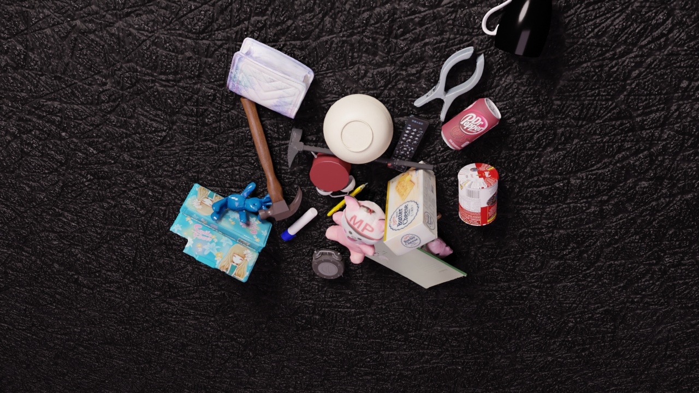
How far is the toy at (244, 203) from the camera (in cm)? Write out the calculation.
Opposite edges: (211, 217), (271, 200)
Real size ≈ 15.8 cm
Size in pixels = sqrt((271 - 211)^2 + (217 - 200)^2) = 62 px
Focal length ≈ 500 px
Depth = focal length * real size / size in pixels = 500 * 15.8 / 62 = 127.4 cm
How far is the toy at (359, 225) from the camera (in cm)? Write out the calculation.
Opposite edges: (380, 207), (351, 262)
Real size ≈ 15.1 cm
Size in pixels = sqrt((380 - 351)^2 + (262 - 207)^2) = 62 px
Depth = focal length * real size / size in pixels = 500 * 15.1 / 62 = 121.8 cm
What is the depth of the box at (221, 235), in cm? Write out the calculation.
Opposite edges: (180, 207), (262, 249)
Real size ≈ 23.0 cm
Size in pixels = sqrt((262 - 180)^2 + (249 - 207)^2) = 92 px
Depth = focal length * real size / size in pixels = 500 * 23.0 / 92 = 125.0 cm
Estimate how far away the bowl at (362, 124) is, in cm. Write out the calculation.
Opposite edges: (323, 128), (393, 128)
Real size ≈ 14.7 cm
Size in pixels = 393 - 323 = 70 px
Depth = focal length * real size / size in pixels = 500 * 14.7 / 70 = 105.0 cm
